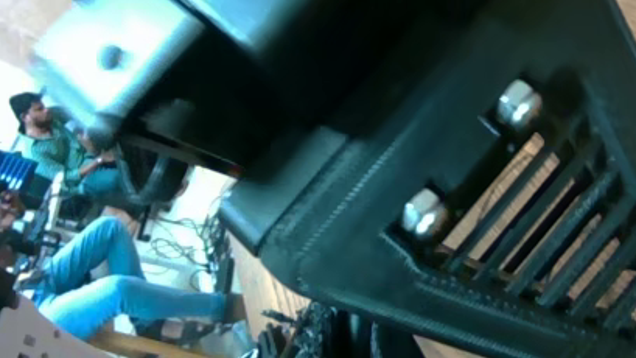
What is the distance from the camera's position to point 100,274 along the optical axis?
1975 millimetres

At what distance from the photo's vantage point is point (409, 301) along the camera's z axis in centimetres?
7.2

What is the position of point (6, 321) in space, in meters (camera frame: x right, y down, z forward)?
(-0.175, 0.080, 0.311)

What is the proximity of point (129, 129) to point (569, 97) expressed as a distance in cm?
6.0

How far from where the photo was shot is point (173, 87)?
57 millimetres

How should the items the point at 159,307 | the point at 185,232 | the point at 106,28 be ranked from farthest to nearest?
the point at 185,232 → the point at 159,307 → the point at 106,28

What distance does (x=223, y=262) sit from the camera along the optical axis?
2.568 m

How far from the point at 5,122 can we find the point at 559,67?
3.716 metres

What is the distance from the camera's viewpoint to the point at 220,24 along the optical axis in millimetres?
53

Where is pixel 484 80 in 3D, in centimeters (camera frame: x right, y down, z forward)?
(2.3, -1.4, 6.8)

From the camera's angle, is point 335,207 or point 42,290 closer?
point 335,207

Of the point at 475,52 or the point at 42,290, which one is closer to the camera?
the point at 475,52

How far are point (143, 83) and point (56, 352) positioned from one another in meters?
0.339

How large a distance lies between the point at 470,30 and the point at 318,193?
3.1 centimetres

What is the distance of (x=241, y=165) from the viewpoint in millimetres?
74

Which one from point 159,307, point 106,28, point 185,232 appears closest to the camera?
point 106,28

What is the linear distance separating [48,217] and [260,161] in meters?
2.725

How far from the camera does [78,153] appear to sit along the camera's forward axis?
131.72 inches

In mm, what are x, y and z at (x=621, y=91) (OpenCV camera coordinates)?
(45, -13, 71)

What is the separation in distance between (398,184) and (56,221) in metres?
2.707

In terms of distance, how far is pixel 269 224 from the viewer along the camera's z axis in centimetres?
7.0

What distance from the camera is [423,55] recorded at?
2.67 inches
